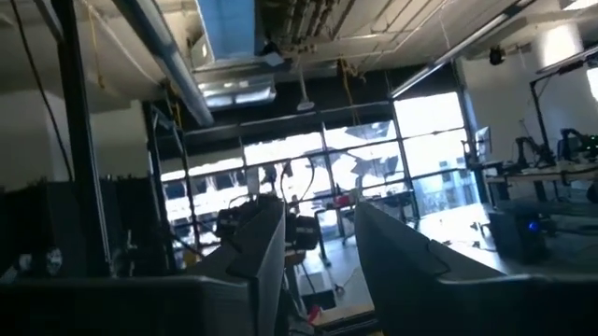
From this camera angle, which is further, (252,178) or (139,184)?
(252,178)

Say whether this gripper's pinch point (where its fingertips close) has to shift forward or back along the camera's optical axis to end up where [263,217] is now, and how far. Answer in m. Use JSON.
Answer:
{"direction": "back", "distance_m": 0.019}

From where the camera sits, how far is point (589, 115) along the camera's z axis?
3.50 m

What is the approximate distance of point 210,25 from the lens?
2.53 metres

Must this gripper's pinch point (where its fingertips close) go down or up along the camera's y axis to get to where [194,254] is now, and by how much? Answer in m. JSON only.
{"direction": "down", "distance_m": 0.531}

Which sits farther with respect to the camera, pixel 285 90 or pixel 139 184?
pixel 285 90

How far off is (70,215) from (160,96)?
1895 millimetres

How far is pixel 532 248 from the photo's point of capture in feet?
9.91

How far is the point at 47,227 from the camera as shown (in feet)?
9.96

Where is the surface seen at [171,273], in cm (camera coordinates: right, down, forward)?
(-77.4, 65.7, 185.9)

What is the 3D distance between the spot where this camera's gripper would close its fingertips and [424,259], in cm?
4.6

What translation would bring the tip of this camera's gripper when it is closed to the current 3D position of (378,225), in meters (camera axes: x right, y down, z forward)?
(0.013, -0.002, -0.022)

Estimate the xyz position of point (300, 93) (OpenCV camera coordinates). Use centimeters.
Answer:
(4.5, -113.6, 478.5)

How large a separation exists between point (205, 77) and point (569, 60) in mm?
4419

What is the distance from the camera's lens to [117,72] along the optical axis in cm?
345.9

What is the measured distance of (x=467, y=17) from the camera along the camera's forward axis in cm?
382.5

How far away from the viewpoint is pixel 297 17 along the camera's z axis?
3.18m

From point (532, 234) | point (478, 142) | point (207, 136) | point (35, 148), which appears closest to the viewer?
point (532, 234)

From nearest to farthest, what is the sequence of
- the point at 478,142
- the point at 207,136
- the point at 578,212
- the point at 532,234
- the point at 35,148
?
the point at 578,212
the point at 532,234
the point at 35,148
the point at 478,142
the point at 207,136

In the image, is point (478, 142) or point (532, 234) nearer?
point (532, 234)

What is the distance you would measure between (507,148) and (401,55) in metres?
1.96

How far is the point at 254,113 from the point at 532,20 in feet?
12.70

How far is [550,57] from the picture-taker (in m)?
3.89

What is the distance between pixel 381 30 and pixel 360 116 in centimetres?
135.7

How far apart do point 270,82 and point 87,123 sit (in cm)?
359.7

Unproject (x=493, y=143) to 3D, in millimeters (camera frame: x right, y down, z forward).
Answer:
(2656, -309, 4083)

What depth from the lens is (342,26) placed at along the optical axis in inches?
141.52
